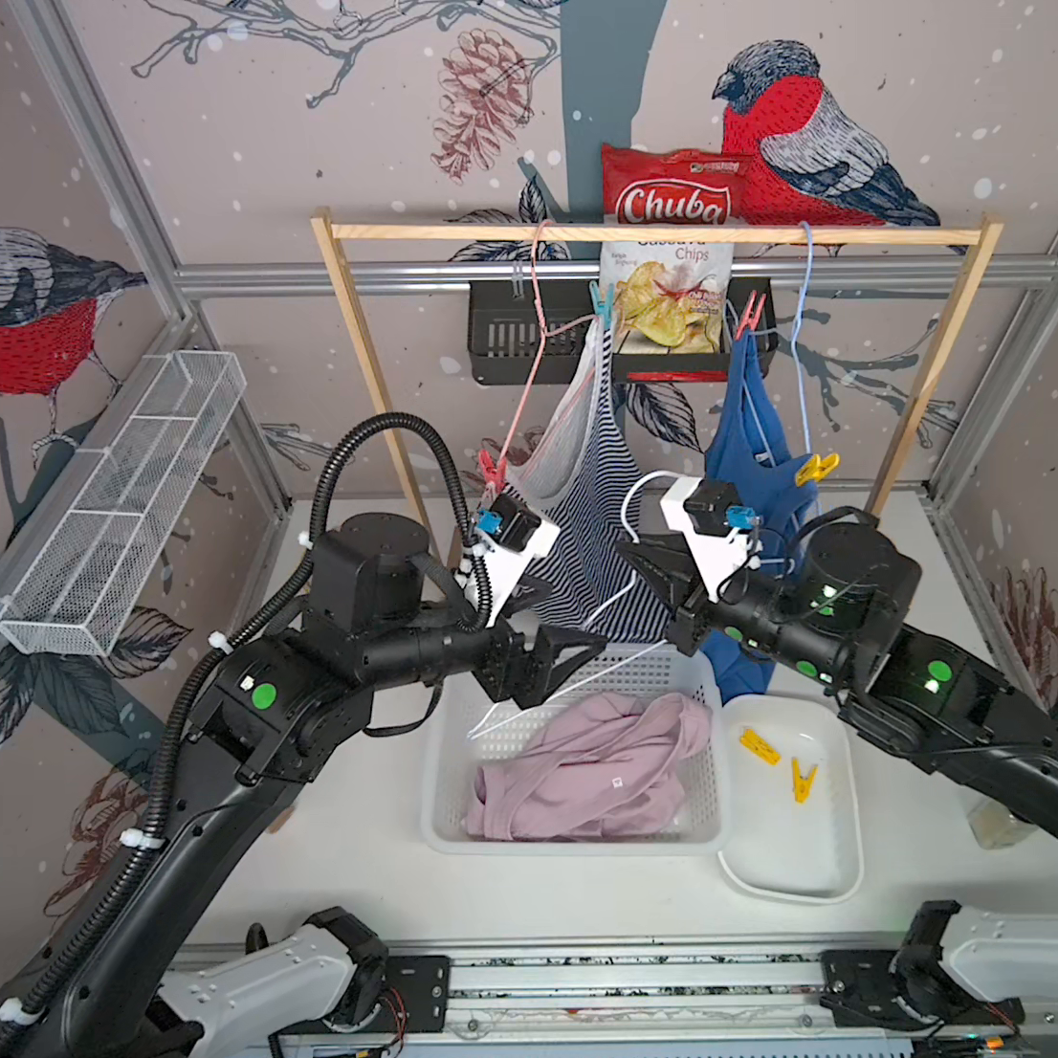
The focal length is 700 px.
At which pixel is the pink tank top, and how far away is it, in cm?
(613, 760), 86.1 cm
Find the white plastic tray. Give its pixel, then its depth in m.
(786, 762), 0.918 m
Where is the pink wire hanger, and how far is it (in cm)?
(540, 341), 69.7 cm
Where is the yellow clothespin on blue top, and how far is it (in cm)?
(816, 472), 64.2 cm
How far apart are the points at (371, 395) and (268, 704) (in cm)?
45.3
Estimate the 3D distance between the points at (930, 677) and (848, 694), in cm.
5.4
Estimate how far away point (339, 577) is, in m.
0.42
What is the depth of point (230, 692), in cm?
41.9
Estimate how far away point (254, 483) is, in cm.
120.9
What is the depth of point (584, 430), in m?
0.87
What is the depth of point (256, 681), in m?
0.42
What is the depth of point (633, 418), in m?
1.20
